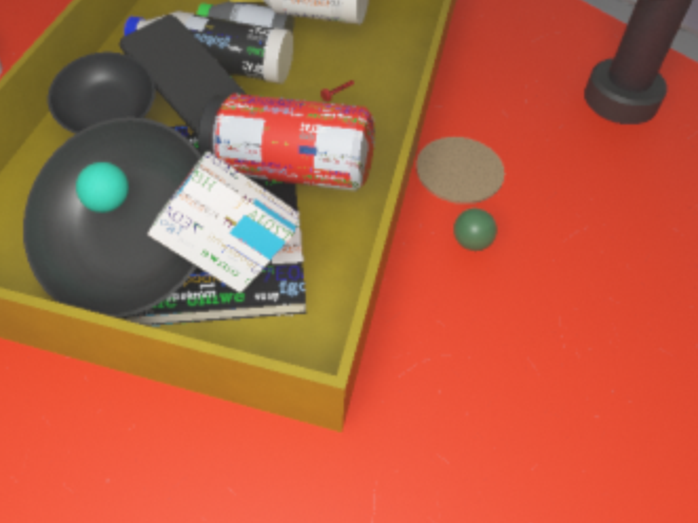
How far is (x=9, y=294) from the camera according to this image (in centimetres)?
50.1

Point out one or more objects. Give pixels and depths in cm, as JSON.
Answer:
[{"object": "ball", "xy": [475, 228], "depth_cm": 60.1}, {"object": "coaster", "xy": [460, 169], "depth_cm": 68.3}]

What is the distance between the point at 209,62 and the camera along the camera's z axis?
27.17 inches

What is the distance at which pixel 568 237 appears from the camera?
644 mm

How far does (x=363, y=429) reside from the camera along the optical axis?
0.533 metres

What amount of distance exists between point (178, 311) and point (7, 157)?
0.269m

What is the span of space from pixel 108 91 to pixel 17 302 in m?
0.262

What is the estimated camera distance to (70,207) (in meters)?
0.587

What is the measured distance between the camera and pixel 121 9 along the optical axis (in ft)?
2.629

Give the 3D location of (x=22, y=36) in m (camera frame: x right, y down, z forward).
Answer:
(-0.397, -0.271, 0.791)

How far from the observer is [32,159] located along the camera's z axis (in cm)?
67.4

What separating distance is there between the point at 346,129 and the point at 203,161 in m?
0.140

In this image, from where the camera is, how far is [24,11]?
0.820 metres

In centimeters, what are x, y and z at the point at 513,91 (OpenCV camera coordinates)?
(18.4, -19.1, 75.9)
